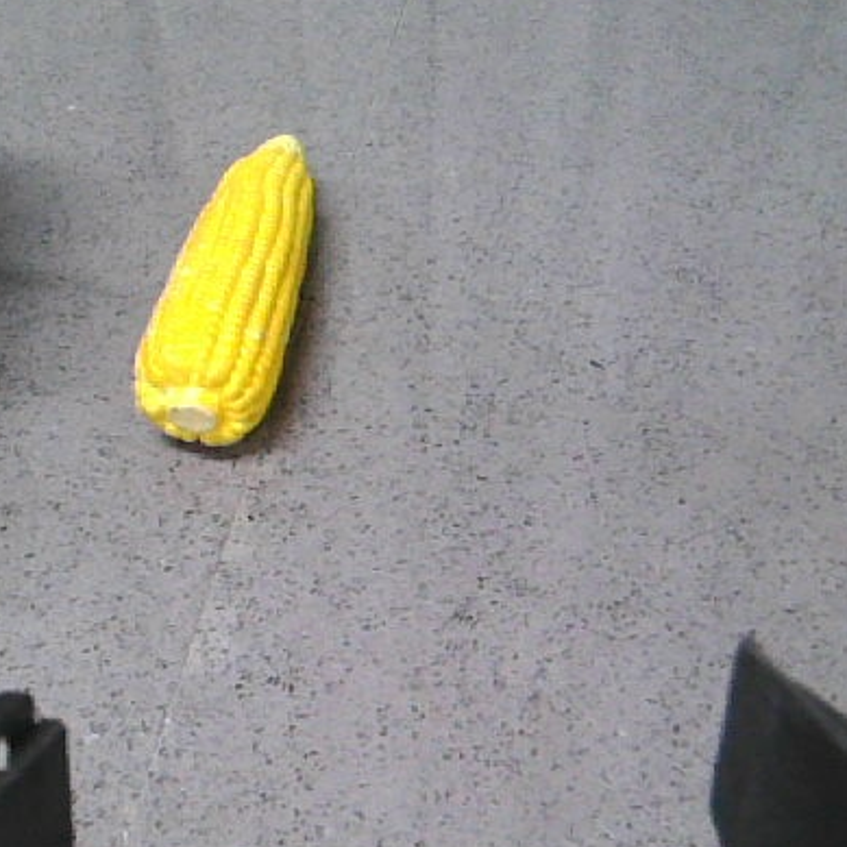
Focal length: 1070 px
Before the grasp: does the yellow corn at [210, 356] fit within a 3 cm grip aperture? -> Nope.
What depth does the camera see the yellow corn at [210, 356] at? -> 368 mm.
